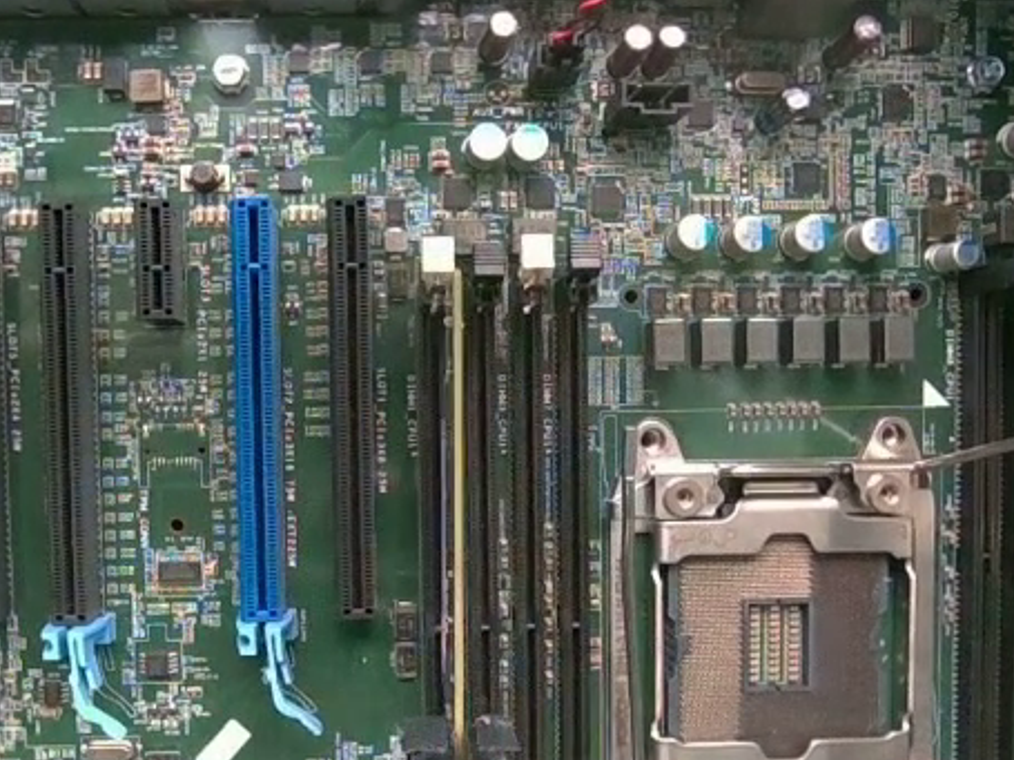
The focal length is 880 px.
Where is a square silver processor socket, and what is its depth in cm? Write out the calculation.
Location: (783, 631)
Edges: (609, 640), (934, 637)
Apparent size = √((934 − 609)² + (640 − 637)²) = 325 px
Real size ≈ 7.7 cm
Depth = focal length × real size / apparent size = 880 × 7.7 / 325 = 20.8 cm
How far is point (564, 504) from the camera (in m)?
0.198
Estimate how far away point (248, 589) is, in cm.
19.2
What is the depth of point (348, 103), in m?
0.196
